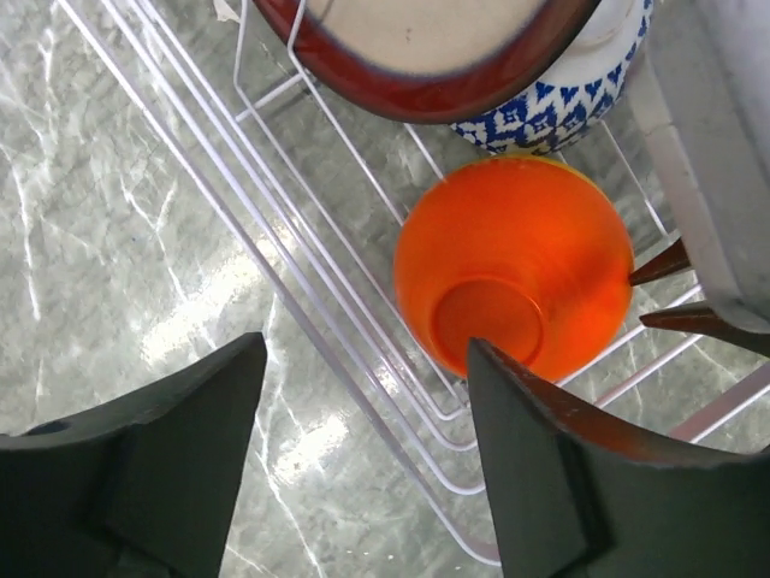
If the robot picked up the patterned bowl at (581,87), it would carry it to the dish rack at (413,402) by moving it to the left in the frame.
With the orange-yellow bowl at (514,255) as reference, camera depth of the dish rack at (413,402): farther.
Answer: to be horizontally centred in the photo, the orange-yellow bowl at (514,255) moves left.
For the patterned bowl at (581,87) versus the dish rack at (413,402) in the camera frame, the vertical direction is up.
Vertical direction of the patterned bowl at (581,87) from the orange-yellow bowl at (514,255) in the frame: up
